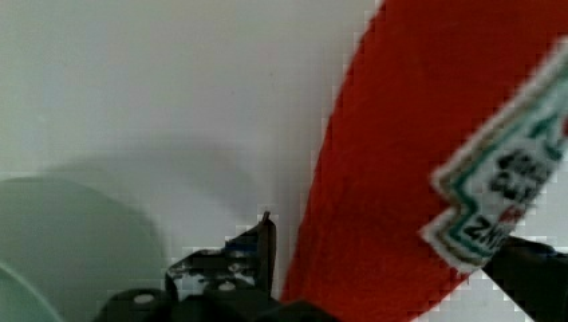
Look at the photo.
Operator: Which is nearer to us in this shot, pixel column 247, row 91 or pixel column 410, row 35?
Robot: Pixel column 410, row 35
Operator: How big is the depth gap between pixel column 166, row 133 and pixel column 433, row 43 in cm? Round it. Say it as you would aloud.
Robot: Four centimetres
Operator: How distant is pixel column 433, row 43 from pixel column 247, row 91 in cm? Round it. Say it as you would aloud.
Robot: Eight centimetres
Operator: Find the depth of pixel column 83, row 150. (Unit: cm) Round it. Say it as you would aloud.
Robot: Eighteen centimetres
